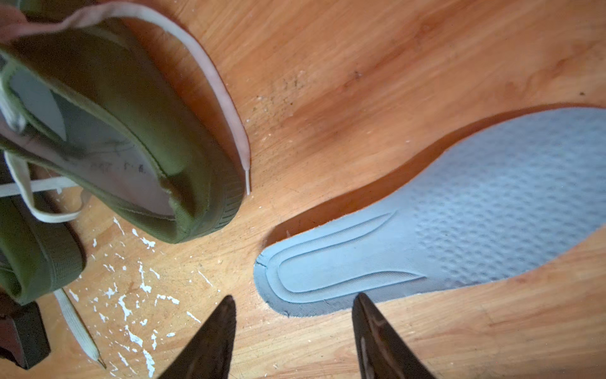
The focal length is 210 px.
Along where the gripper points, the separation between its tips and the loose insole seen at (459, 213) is 5.4 cm.
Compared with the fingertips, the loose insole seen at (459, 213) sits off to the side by 10.5 cm to the right.
